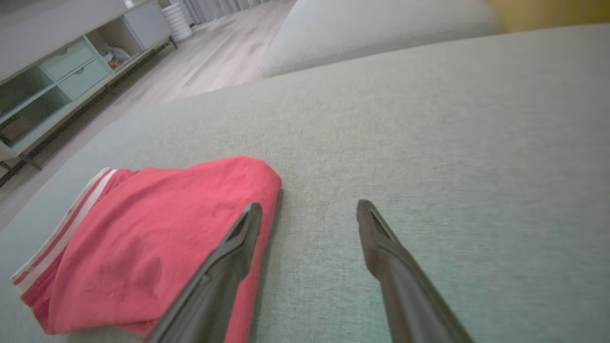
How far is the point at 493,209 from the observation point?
161 millimetres

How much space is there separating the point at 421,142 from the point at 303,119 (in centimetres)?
13.4

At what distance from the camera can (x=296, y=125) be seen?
10.90 inches

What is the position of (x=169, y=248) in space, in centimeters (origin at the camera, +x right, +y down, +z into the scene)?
(-9.9, 4.2, 17.0)

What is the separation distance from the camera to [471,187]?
174mm

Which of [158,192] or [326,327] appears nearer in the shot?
[326,327]

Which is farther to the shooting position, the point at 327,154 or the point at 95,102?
the point at 95,102

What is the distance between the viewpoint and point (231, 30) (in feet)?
8.179

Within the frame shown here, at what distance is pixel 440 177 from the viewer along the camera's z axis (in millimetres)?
185

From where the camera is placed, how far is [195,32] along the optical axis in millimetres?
2961

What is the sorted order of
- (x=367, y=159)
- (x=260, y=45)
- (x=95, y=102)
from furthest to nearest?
(x=95, y=102)
(x=260, y=45)
(x=367, y=159)

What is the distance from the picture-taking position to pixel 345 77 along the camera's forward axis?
1.079 ft

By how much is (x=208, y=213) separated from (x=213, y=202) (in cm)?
1.0

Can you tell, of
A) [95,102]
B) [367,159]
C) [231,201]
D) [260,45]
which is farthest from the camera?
[95,102]

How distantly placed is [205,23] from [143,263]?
4.139m

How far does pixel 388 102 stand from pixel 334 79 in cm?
10.9

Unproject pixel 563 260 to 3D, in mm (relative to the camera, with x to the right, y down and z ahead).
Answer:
(155, 42, 134)

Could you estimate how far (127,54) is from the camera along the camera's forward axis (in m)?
2.194

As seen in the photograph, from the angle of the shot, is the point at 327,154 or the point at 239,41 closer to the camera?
the point at 327,154

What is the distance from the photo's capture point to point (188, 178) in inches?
8.21

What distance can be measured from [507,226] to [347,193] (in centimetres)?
11.1

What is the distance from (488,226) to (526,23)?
21.46 inches

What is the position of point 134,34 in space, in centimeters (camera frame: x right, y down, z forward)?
(-158.5, -145.8, 211.0)
